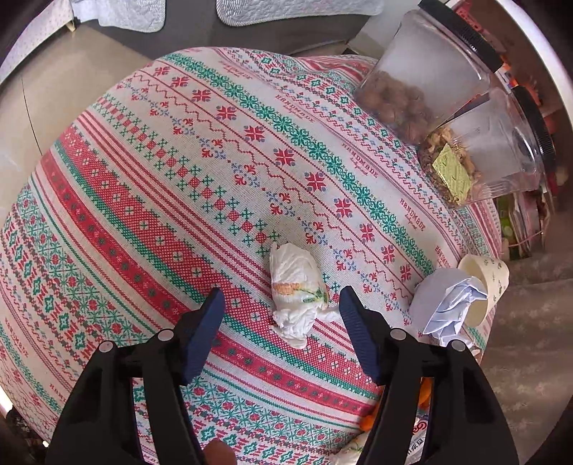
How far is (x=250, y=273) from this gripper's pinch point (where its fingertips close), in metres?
0.023

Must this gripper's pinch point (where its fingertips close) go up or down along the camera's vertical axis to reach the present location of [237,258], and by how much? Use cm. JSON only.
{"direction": "up", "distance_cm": 2.2}

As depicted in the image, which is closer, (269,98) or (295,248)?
(295,248)

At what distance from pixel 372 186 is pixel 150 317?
191 millimetres

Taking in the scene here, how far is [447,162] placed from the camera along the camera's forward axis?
18.5cm

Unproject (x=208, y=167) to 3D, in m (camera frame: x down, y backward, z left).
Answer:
(-0.045, -0.133, 0.048)

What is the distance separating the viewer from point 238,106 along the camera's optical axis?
149 millimetres

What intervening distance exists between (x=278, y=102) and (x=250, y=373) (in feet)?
0.672

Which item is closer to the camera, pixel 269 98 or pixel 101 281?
pixel 101 281

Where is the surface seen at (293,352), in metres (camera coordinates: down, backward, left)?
(0.076, -0.131, -0.007)

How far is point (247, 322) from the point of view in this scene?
0.410 ft

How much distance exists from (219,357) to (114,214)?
0.361ft

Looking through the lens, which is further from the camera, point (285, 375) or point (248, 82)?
point (248, 82)

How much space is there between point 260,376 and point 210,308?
2.61 inches

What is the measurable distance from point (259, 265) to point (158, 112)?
136 mm

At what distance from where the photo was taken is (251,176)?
140 millimetres

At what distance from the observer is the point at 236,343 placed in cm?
12.0

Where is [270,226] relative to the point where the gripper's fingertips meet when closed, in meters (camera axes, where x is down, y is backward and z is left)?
(-0.041, -0.009, 0.007)

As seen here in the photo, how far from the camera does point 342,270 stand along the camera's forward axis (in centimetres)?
15.1

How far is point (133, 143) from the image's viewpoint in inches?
4.63

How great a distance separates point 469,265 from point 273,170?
23.8cm

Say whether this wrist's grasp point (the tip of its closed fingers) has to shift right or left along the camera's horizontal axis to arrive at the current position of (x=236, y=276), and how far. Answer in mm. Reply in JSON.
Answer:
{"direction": "left", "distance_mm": 27}

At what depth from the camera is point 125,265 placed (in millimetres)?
107

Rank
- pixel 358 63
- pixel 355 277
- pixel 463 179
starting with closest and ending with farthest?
1. pixel 355 277
2. pixel 463 179
3. pixel 358 63

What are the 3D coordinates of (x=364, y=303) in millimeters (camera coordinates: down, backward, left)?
(50, -153, -62)

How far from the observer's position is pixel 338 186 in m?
0.162

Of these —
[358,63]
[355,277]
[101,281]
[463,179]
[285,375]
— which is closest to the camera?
[101,281]
